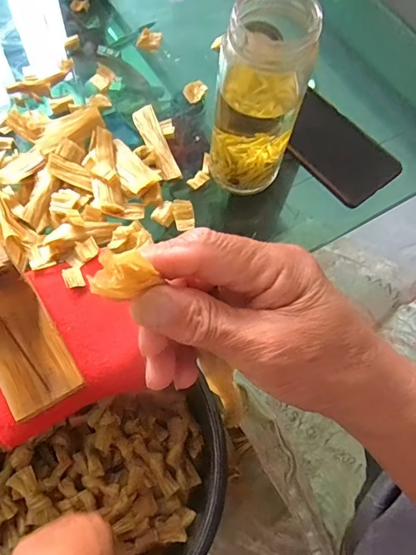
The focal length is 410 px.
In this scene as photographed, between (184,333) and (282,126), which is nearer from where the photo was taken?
(184,333)

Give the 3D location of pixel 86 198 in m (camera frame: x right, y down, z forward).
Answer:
(-0.119, -0.075, 0.403)

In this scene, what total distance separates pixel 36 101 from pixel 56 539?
0.428 metres

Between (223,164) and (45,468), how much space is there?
373mm

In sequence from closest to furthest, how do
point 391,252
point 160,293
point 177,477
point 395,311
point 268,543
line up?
point 160,293
point 177,477
point 268,543
point 395,311
point 391,252

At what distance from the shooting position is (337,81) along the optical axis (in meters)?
0.720

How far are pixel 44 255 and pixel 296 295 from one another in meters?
0.273

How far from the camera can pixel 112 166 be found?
1.377 feet

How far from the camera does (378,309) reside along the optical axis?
732mm

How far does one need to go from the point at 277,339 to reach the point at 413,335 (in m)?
0.616

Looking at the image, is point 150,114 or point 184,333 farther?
point 150,114

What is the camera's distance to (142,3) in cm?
76.9

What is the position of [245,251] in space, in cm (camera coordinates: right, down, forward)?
(1.5, -1.0, 18.0)

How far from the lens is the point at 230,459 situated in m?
0.679

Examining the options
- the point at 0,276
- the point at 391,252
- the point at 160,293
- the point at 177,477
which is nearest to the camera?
the point at 160,293

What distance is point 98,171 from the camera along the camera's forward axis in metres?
0.405

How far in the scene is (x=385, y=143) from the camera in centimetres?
71.6

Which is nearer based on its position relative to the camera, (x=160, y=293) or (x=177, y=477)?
(x=160, y=293)

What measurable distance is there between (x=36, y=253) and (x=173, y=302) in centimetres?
25.4

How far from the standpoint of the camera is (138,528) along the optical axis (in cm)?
39.3

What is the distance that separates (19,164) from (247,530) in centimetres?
63.1

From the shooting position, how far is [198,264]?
17.5cm

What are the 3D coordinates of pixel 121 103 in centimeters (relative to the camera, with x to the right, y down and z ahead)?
(-16.9, -32.7, 82.4)
